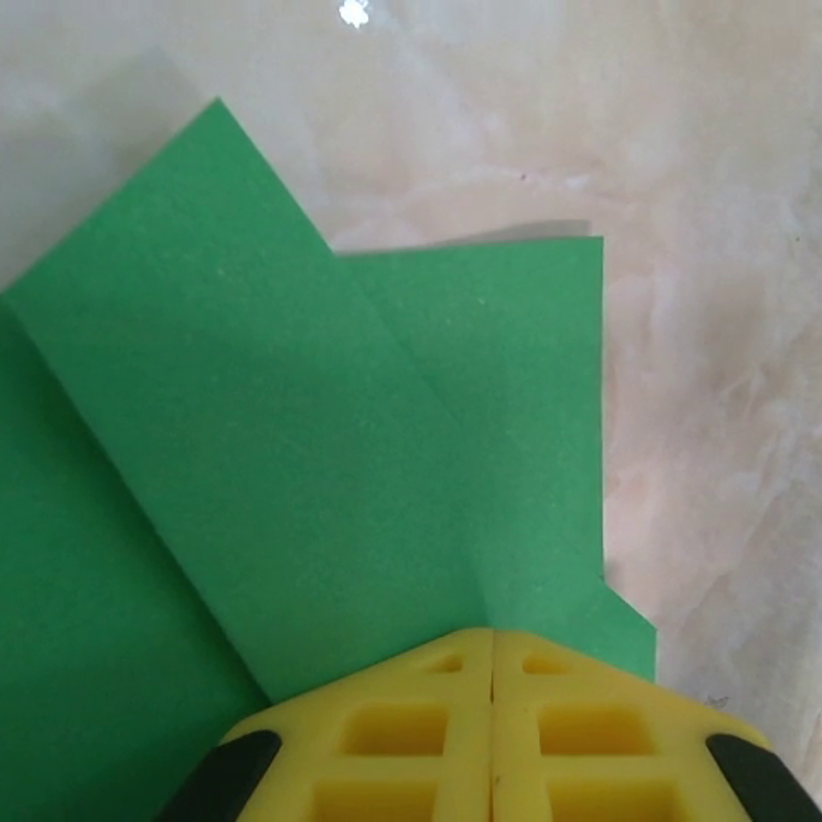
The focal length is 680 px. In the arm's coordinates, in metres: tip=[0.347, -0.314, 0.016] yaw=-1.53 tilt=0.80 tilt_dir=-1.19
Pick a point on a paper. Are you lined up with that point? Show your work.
Paper: pixel (295, 446)
Spot straight below the gripper: (482, 656)
Error right in the picture ≈ -0.027 m
Error up in the picture ≈ 0.036 m
Picture right, in the arm's axes = (cos(yaw), sin(yaw)) = (cos(-1.53), sin(-1.53)) = (0.041, -0.999)
Picture up, in the arm's axes = (-sin(yaw), cos(yaw)) = (0.999, 0.041)
Move = error right · picture right + error up · picture up = -0.027 · (0.041, -0.999) + 0.036 · (0.999, 0.041) = (0.035, 0.028) m
Goal = tip + move = (0.347, -0.314) + (0.035, 0.028) = (0.382, -0.286) m
Length of the move = √(0.035² + 0.028²) = 0.045 m
Lined up (within 0.02 m)? 0.045 ≥ 0.02, so no
